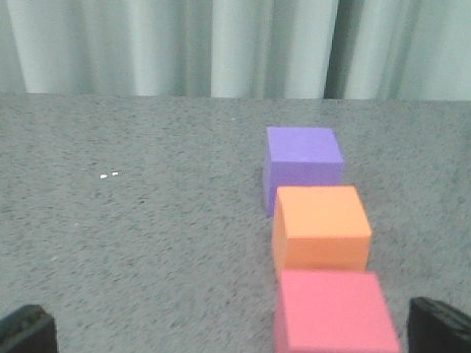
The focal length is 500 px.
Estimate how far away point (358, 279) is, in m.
0.30
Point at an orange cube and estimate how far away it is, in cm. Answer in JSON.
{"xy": [322, 227], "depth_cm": 34.1}
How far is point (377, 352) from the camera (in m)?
0.26
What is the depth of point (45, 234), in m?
0.42
